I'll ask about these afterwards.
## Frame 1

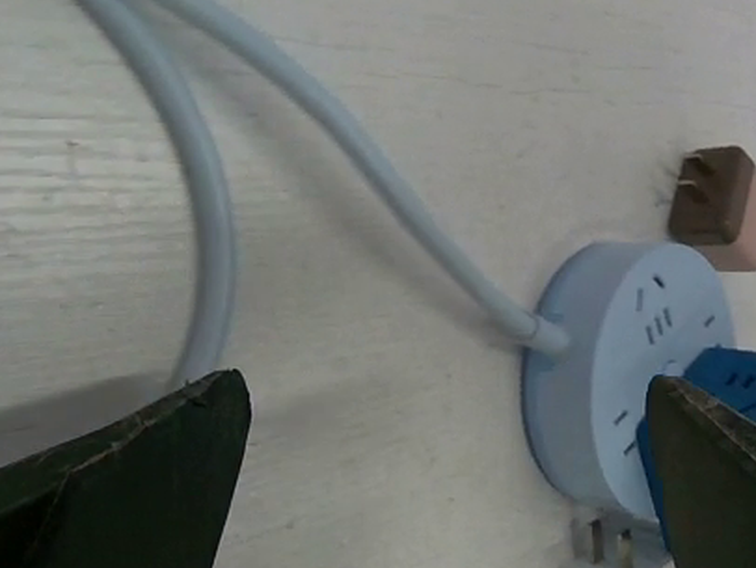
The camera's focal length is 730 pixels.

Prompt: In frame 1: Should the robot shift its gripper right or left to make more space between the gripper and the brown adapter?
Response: Left

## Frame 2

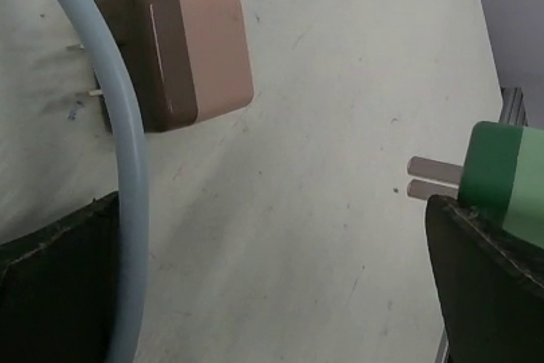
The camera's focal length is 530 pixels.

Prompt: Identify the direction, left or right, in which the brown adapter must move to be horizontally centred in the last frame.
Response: Right

